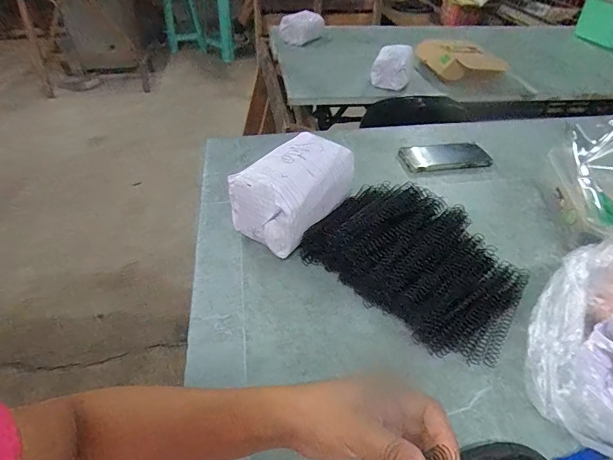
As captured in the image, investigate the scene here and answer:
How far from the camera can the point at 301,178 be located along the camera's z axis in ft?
1.692

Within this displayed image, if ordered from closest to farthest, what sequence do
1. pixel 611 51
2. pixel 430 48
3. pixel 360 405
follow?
pixel 360 405
pixel 430 48
pixel 611 51

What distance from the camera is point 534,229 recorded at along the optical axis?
0.612 meters

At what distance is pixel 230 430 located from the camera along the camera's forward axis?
29.3 cm

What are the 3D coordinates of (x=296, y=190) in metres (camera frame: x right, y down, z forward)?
(-0.014, -0.053, 0.501)

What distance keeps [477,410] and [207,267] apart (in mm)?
378

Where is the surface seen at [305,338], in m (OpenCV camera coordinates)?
(-0.001, 0.129, 0.450)

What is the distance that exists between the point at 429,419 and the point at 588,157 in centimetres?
63.5

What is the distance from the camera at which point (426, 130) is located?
2.869 ft

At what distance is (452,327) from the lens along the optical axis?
1.481 feet

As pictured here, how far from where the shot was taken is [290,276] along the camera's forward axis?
523mm

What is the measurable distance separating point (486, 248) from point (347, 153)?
23.9 cm

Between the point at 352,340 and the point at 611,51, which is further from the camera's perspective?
the point at 611,51

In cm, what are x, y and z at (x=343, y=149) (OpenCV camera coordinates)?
(5.6, -12.3, 57.6)

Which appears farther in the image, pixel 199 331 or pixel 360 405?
pixel 199 331

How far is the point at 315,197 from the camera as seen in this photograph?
516 mm

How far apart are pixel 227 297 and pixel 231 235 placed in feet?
0.402

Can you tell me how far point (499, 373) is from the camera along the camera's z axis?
417 mm

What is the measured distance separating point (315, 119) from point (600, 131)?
1.038 metres

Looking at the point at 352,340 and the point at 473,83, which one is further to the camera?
the point at 473,83

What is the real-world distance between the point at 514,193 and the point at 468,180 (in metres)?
0.082

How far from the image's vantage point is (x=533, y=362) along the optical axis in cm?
39.1

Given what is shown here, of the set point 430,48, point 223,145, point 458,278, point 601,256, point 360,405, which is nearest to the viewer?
point 360,405
